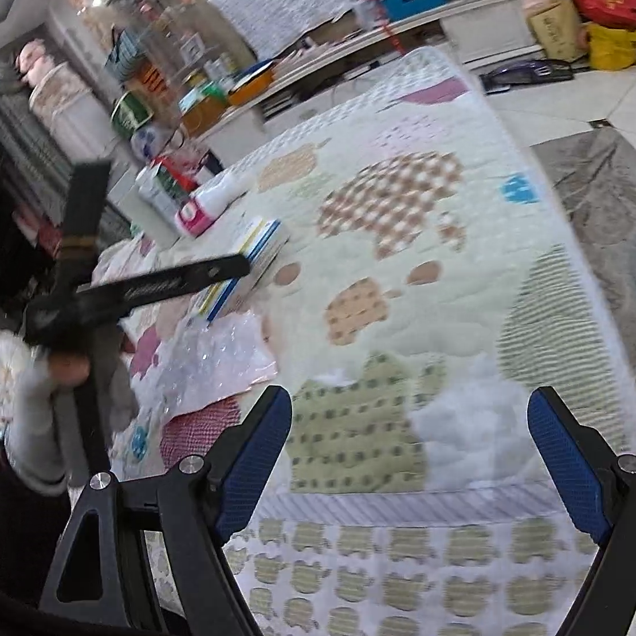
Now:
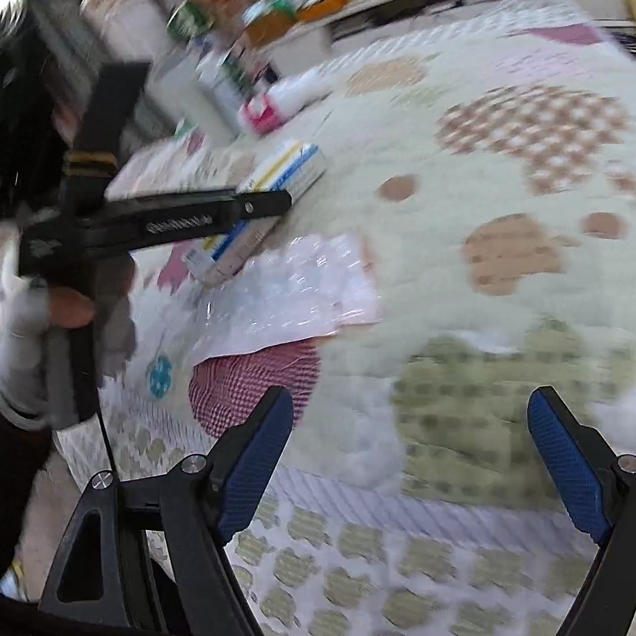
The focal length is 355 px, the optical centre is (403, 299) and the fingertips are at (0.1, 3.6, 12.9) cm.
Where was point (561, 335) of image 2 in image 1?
[388, 365]
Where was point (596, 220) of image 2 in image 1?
[421, 270]
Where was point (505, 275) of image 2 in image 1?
[351, 329]
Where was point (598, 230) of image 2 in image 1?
[421, 277]
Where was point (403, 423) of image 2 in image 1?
[290, 443]
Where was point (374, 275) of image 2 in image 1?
[269, 345]
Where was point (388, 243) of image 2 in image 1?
[279, 319]
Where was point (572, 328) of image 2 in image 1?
[396, 358]
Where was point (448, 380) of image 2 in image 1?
[313, 409]
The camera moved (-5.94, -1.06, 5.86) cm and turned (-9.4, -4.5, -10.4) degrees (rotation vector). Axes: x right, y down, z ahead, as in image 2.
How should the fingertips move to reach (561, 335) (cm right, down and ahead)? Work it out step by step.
In image 1: (388, 365)
Lens distortion: too large to triangulate
Estimated depth ≈ 12.9 cm
Right of the camera ≈ 6.2 cm
Down from the camera ≈ 1.4 cm
Offset = (right, down, depth) - fingertips = (6.2, 1.4, 12.9) - (0.1, 3.6, 12.9) = (6.1, -2.2, 0.0) cm
Between the fingers? no
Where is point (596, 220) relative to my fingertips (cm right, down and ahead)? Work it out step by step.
In image 1: (421, 270)
Lens distortion: too large to triangulate
Estimated depth ≈ 15.0 cm
Right of the camera ≈ 9.3 cm
Down from the camera ≈ -3.8 cm
Offset = (right, down, depth) - fingertips = (9.3, -3.8, 15.0) - (0.1, 3.6, 12.9) = (9.2, -7.4, 2.1) cm
Between the fingers? no
